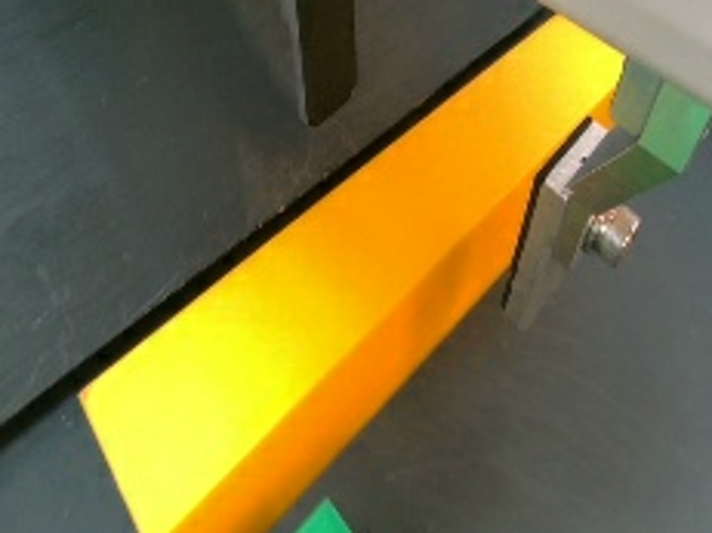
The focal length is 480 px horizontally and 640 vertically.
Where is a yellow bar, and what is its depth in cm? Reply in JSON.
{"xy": [214, 423], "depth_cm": 11.0}
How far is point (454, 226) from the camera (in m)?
0.141
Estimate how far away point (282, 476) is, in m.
0.125
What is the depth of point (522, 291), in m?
0.135
